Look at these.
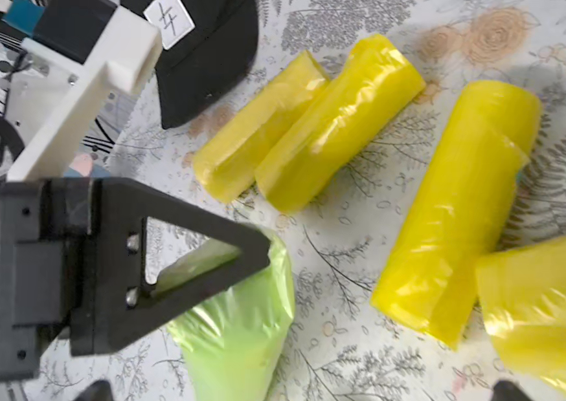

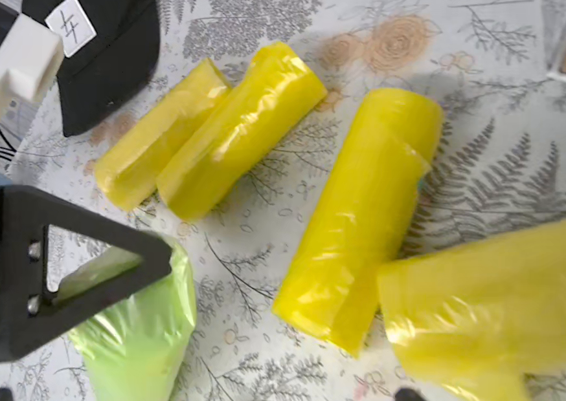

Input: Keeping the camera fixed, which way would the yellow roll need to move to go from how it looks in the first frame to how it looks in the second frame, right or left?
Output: Left.
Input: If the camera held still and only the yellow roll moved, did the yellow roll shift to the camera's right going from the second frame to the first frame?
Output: Yes.
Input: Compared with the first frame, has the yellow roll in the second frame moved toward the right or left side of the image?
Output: Left.
